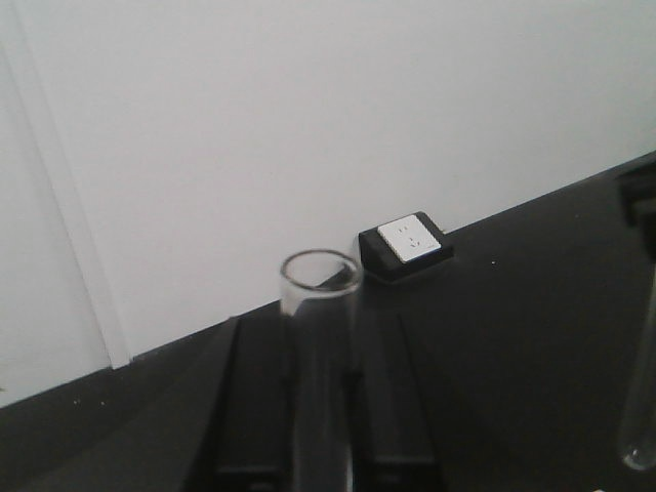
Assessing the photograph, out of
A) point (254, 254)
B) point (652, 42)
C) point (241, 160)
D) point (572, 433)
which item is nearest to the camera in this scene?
point (572, 433)

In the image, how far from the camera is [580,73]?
1.09m

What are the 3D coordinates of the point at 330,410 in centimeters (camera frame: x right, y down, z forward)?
(0.3, 3.7, 10.0)

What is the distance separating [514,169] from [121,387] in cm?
84.3

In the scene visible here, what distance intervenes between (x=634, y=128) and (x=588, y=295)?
705mm

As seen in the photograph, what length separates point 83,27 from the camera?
2.040 ft

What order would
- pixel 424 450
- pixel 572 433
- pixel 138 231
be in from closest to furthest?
pixel 424 450
pixel 572 433
pixel 138 231

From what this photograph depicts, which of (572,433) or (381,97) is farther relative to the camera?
(381,97)

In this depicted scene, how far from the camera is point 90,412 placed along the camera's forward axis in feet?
2.11

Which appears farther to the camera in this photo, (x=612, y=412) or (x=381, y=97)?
(x=381, y=97)

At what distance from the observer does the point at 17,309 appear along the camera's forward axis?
655mm

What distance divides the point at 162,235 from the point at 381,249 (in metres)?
0.37

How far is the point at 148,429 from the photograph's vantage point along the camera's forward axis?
80mm

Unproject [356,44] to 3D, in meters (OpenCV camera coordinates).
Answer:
(0.064, -0.286, 0.813)

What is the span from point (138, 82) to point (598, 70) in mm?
969

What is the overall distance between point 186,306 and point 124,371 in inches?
4.80

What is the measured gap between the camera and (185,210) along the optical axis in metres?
0.74

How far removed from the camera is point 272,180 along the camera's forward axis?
79.5cm

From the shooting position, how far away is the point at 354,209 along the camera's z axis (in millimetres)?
888

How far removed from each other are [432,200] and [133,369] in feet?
1.97

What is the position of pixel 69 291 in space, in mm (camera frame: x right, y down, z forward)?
(-331, 92, 682)

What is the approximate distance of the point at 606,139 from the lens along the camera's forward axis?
1.19 meters

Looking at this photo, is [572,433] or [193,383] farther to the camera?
[572,433]
